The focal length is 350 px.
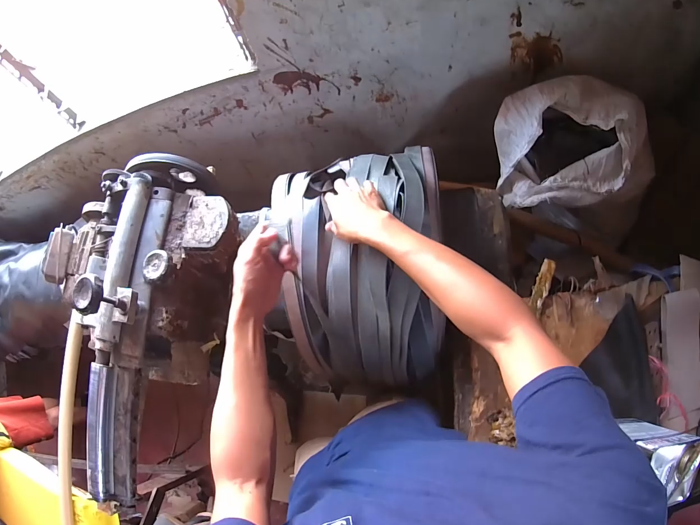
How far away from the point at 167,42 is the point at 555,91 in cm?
103.2

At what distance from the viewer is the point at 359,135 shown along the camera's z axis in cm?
104.5

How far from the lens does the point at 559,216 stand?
0.952 metres

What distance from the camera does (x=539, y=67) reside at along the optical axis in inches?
28.86

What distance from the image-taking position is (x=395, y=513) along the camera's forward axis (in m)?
0.244

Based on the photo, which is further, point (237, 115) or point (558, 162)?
point (237, 115)

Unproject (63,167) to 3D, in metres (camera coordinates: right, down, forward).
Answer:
(-1.076, -0.375, 0.942)

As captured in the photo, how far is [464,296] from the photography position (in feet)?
1.201

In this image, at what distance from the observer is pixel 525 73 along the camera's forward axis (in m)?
0.762

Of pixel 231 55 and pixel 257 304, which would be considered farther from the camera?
pixel 231 55

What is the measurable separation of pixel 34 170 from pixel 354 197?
131.3cm

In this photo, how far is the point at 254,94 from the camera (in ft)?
2.616

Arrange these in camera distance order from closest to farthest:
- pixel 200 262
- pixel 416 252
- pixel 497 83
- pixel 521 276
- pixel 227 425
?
pixel 227 425 → pixel 416 252 → pixel 200 262 → pixel 497 83 → pixel 521 276

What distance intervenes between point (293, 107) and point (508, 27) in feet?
1.994

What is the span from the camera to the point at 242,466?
32.4 centimetres

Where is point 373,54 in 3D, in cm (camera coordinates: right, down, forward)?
(6.5, -48.7, 70.7)

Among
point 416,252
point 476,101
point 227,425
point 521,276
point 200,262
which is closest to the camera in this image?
point 227,425

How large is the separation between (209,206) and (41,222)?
143.5 centimetres

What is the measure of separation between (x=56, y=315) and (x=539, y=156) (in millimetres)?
1549

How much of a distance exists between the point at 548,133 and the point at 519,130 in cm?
10.7

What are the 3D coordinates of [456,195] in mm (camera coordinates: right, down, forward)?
(219, -136, 677)

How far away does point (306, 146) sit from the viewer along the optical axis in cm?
108.1

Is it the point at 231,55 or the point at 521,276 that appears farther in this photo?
the point at 521,276
